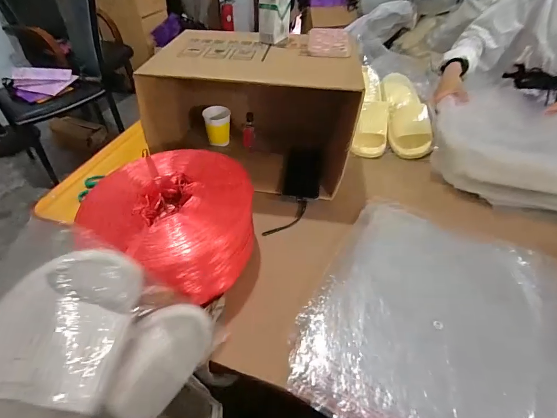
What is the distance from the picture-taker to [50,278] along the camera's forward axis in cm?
29.6

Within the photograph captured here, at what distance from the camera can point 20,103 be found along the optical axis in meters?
1.62

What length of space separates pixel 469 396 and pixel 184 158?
55.3cm

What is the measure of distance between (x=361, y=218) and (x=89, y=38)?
1.87m

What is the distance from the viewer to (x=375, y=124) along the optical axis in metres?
0.82

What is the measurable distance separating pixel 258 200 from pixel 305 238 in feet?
0.45

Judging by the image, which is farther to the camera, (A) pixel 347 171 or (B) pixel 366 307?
(A) pixel 347 171

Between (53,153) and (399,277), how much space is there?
2464 mm

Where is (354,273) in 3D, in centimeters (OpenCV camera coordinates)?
(12.8, 11.1, 56.2)

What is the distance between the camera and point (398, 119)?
841 millimetres

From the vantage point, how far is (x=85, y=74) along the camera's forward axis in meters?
1.80

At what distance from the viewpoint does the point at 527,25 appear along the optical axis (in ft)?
3.49

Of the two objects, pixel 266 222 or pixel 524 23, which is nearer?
pixel 266 222

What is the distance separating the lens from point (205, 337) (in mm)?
428

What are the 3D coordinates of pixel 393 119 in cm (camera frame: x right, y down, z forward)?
(29.1, -22.8, 85.3)

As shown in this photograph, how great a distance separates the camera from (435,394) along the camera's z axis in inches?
16.94

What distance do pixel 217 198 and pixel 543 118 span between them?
90.7 centimetres

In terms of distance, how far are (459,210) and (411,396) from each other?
1.385ft

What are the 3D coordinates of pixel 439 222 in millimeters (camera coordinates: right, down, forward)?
(330, 28, 700)

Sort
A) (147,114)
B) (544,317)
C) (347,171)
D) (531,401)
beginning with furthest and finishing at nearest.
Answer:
(347,171) > (147,114) > (544,317) > (531,401)

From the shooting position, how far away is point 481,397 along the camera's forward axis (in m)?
0.43

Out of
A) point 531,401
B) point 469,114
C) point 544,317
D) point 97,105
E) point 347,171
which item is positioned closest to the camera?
point 531,401

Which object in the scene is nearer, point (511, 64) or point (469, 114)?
point (469, 114)
